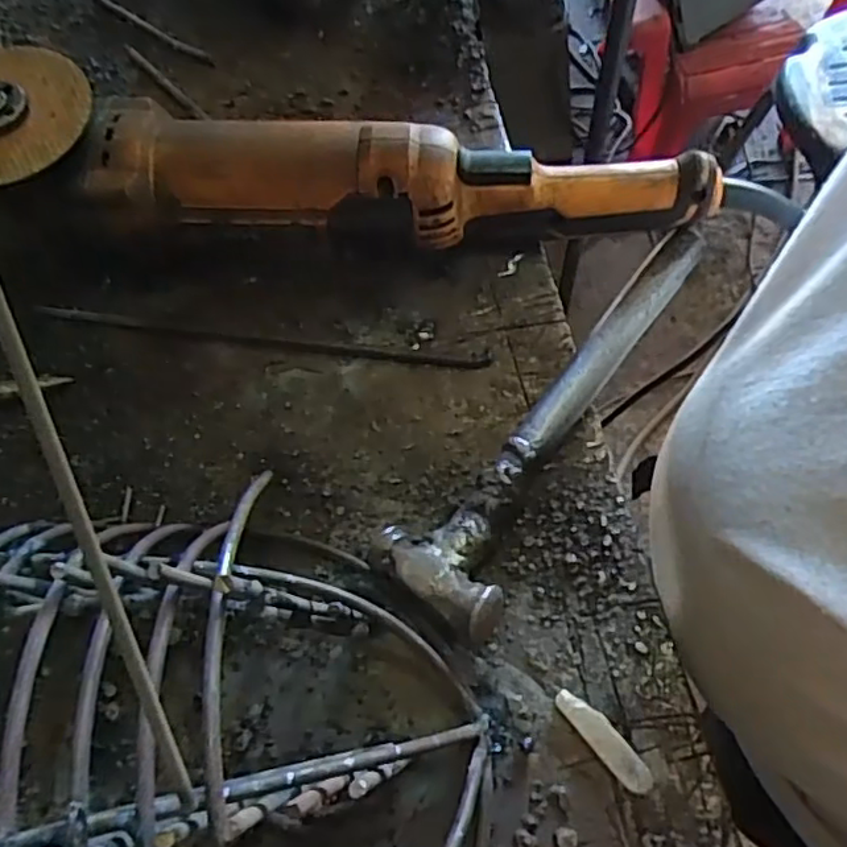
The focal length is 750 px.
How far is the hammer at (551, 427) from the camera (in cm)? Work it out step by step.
Edge pixels: (683, 227), (457, 635)
Physical size parallel to the image plane ~ 22.1 cm
Size in pixels = sqrt((683 - 457)**2 + (635 - 227)**2) = 466 px
Distance from the camera = focal length * physical size / size in pixels = 750 * 22.1 / 466 = 35.6 cm
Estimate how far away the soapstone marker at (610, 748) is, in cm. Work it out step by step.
Edge pixels: (561, 690), (649, 792)
Physical size parallel to the image plane ~ 5.5 cm
Size in pixels = sqrt((649 - 561)**2 + (792 - 690)**2) = 135 px
Distance from the camera = focal length * physical size / size in pixels = 750 * 5.5 / 135 = 30.6 cm
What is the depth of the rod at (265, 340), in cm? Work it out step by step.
Edge pixels: (44, 315), (489, 363)
Physical size parallel to the image plane ~ 23.7 cm
Size in pixels = sqrt((489 - 44)**2 + (363 - 315)**2) = 448 px
Distance from the camera = focal length * physical size / size in pixels = 750 * 23.7 / 448 = 39.7 cm
